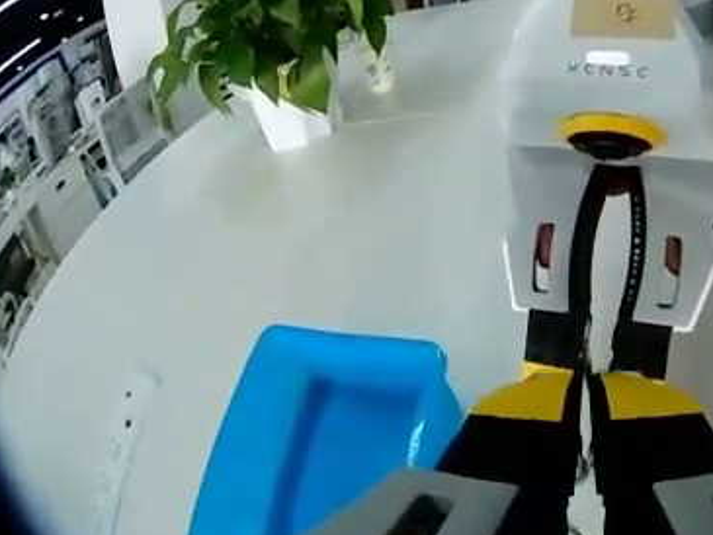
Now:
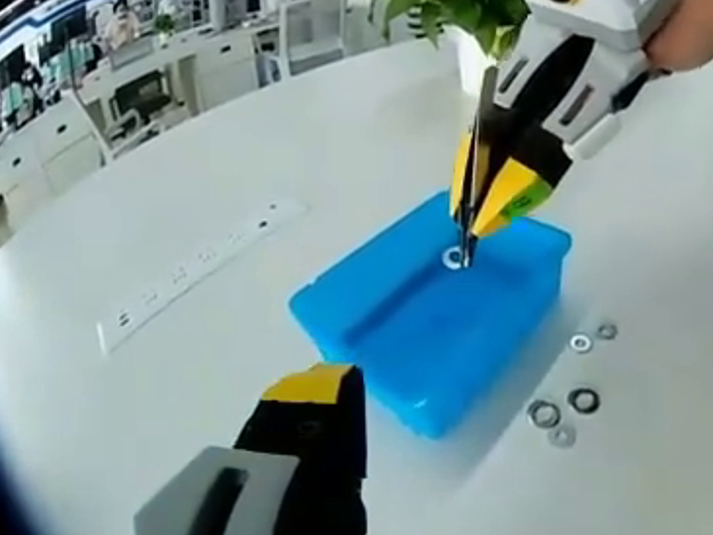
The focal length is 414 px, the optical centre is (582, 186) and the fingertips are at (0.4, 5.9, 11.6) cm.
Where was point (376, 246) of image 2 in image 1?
[235, 420]
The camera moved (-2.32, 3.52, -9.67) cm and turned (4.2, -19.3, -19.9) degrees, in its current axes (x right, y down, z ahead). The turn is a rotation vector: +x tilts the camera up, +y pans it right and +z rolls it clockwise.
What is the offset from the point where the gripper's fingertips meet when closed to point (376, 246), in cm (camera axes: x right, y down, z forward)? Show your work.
Same point in image 1: (235, 420)
Lens distortion: too large to triangulate
Depth by eye ≈ 26.6 cm
Right of the camera ≈ -14.7 cm
Down from the camera ≈ 4.3 cm
From the fingertips = (right, down, depth) − fingertips = (-14.7, 4.3, 26.6) − (0.4, 5.9, 11.6) = (-15.1, -1.6, 15.0) cm
Between the fingers? no
